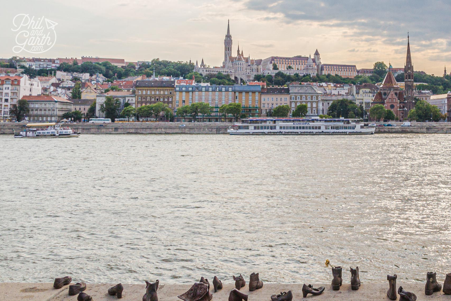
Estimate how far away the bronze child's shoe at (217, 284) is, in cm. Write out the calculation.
Opposite edges: (214, 276), (216, 291)
True size across the view ~ 17.1 cm
Size in pixels = sqrt((216 - 214)**2 + (291 - 276)**2) = 15 px
Focal length ~ 510 px
Distance = focal length * true size / size in pixels = 510 * 17.1 / 15 = 581.4 cm
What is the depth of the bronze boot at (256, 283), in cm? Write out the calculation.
Opposite edges: (253, 272), (253, 291)
True size across the view ~ 20.3 cm
Size in pixels = 291 - 272 = 19 px
Distance = focal length * true size / size in pixels = 510 * 20.3 / 19 = 544.9 cm
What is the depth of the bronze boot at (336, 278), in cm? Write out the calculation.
Opposite edges: (336, 266), (337, 290)
True size across the view ~ 25.3 cm
Size in pixels = sqrt((337 - 336)**2 + (290 - 266)**2) = 24 px
Distance = focal length * true size / size in pixels = 510 * 25.3 / 24 = 537.6 cm
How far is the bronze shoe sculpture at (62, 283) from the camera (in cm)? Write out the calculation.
Opposite edges: (53, 284), (71, 281)
True size across the view ~ 19.7 cm
Size in pixels = sqrt((71 - 53)**2 + (284 - 281)**2) = 18 px
Distance = focal length * true size / size in pixels = 510 * 19.7 / 18 = 558.2 cm
